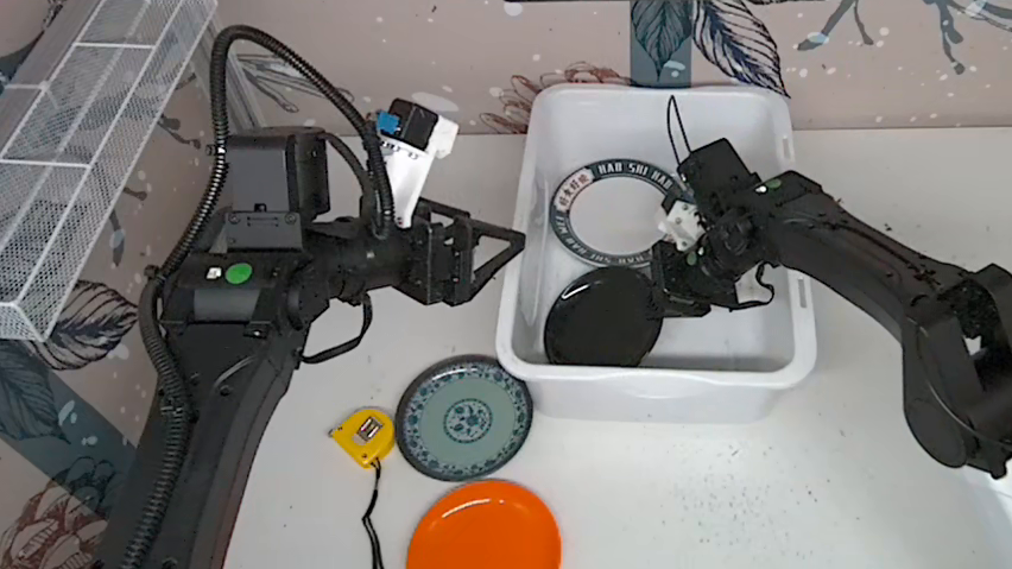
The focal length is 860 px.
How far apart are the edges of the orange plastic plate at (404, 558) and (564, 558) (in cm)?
15.8
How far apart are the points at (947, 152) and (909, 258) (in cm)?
61.4
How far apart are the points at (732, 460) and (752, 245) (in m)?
0.278
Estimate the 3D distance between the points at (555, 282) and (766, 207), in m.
0.380
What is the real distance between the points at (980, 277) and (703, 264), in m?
0.313
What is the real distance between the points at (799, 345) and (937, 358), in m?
0.258
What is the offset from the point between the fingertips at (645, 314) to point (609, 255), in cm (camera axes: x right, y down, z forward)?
-4.3, -6.4, 6.7
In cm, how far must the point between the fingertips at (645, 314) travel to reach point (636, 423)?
12.6
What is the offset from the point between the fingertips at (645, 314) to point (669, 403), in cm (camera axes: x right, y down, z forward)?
2.3, 8.3, -9.5
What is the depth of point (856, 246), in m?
0.703
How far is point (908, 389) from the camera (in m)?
0.631
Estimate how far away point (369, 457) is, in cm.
91.8
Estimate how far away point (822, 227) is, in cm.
73.1
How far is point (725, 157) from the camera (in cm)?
86.7
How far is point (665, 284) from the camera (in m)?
0.897
